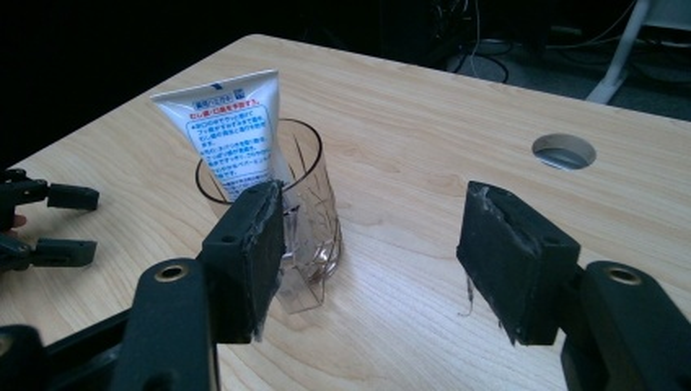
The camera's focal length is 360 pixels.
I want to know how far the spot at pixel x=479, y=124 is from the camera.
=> 35.7 cm.
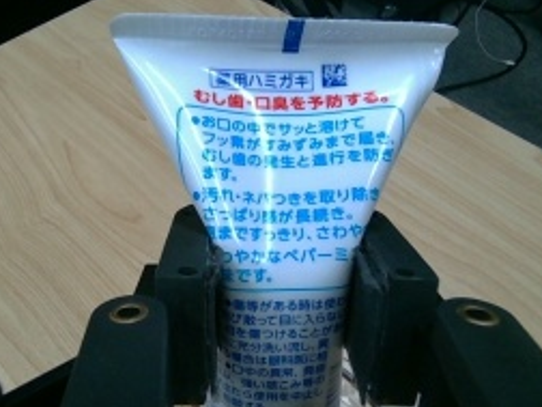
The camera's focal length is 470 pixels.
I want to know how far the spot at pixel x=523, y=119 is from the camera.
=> 132.0 cm.
